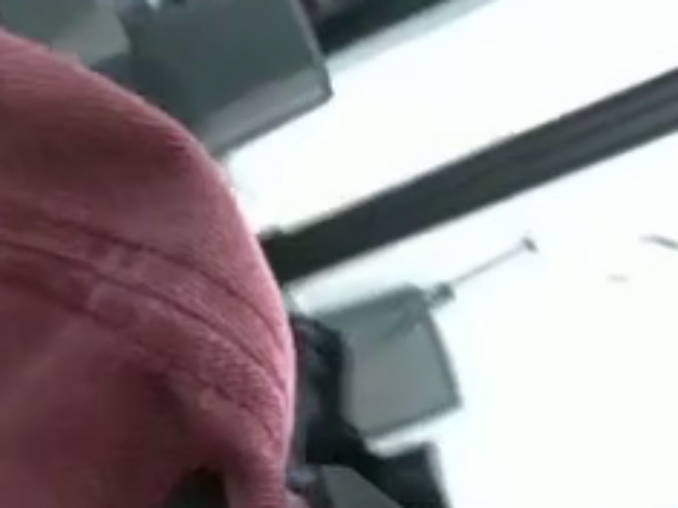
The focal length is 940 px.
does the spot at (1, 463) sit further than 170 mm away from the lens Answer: No
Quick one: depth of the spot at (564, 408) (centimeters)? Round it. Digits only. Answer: 378
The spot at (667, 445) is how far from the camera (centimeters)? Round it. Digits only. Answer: 381
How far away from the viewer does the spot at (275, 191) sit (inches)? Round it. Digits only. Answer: 138
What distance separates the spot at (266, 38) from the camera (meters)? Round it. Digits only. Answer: 3.10
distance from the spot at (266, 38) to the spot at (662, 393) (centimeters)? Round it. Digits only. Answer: 202
